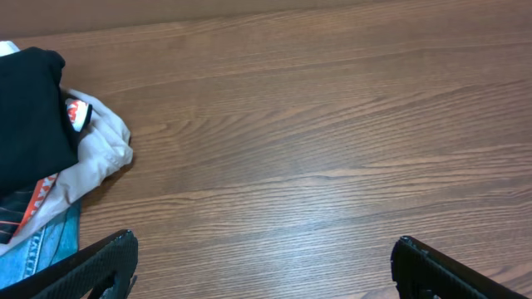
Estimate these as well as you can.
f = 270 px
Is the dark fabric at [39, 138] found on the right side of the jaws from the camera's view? No
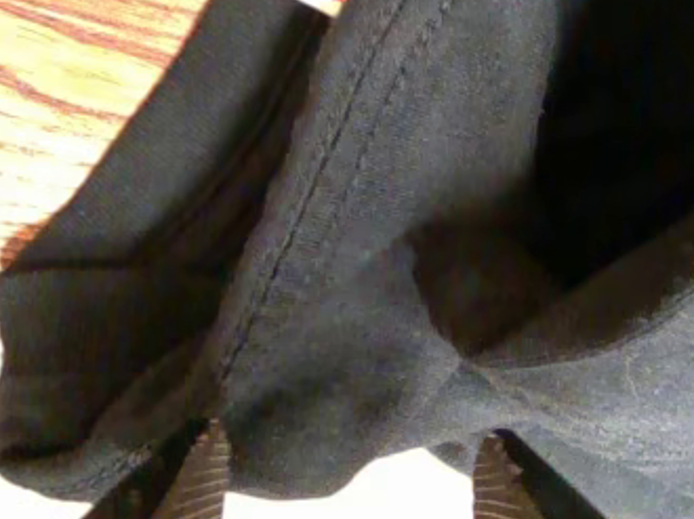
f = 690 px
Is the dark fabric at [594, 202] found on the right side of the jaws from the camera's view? Yes
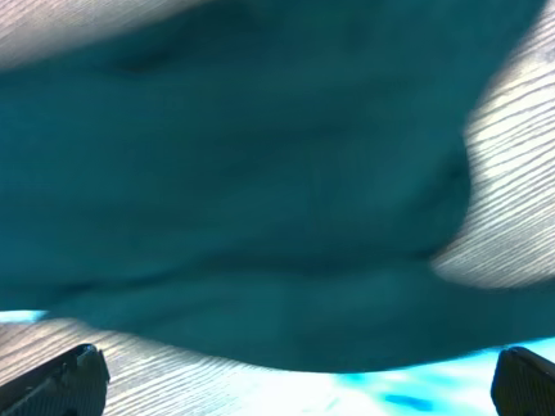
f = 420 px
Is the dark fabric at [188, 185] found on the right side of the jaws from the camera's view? No
